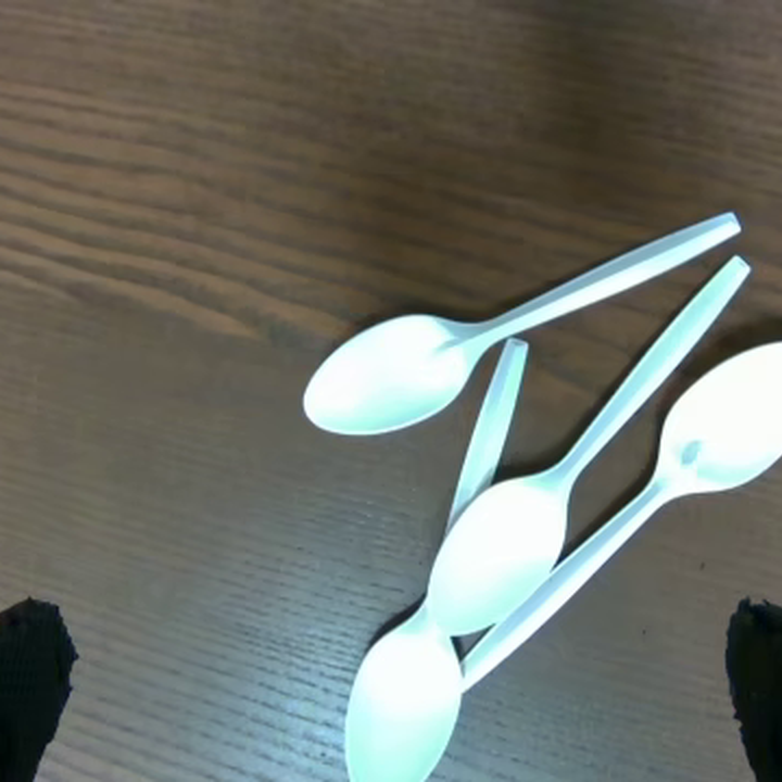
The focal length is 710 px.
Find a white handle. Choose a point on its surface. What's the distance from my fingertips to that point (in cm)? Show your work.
Where the fingertips would meet: at (380, 642), depth ≈ 9.5 cm
White handle: at (648, 261), depth ≈ 25.2 cm
Ahead = object depth − fingertip depth = 25.2 − 9.5 = 15.7 cm
Right of the fingertips ≈ 9.4 cm
Down from the fingertips ≈ -8.1 cm
Total distance = √(ahead² + right² + down²) = √(15.7² + 9.4² + (-8.1)²) = 20.0 cm
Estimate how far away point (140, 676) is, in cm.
26.1
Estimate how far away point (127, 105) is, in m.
0.273
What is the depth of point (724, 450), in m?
0.240
